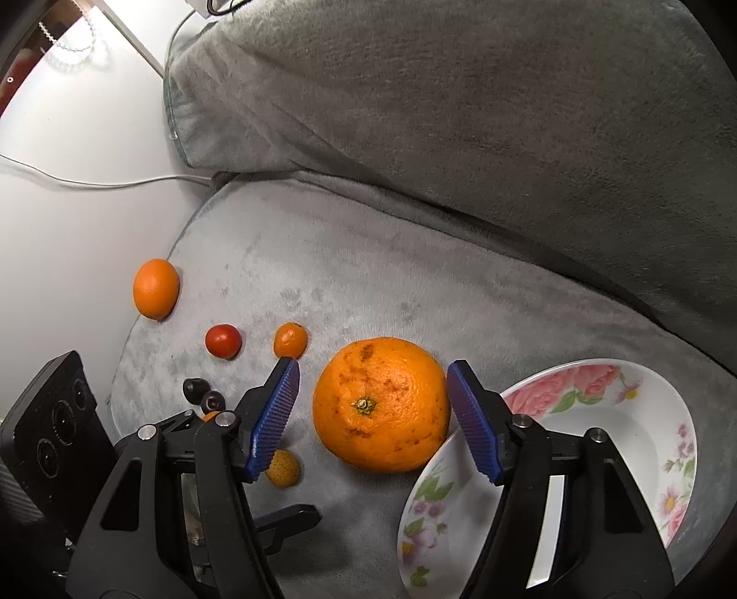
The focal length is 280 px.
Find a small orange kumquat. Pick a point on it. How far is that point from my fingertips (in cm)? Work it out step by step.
Where the fingertips would meet: at (372, 369), depth ~ 12.9 cm
Small orange kumquat: at (290, 340), depth ~ 19.1 cm
Ahead = object depth - fingertip depth = 19.1 - 12.9 = 6.2 cm
Right of the fingertips ~ -5.7 cm
Down from the fingertips ~ -0.2 cm
Straight-line distance = sqrt(ahead**2 + right**2 + down**2) = sqrt(6.2**2 + (-5.7)**2 + (-0.2)**2) = 8.4 cm
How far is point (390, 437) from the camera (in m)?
0.109
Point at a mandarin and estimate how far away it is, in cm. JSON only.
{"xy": [155, 288], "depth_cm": 26.3}
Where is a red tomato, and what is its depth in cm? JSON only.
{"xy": [222, 341], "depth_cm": 21.0}
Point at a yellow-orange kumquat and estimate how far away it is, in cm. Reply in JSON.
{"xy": [283, 468], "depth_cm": 15.3}
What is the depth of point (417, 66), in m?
0.084
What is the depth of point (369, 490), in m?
0.145
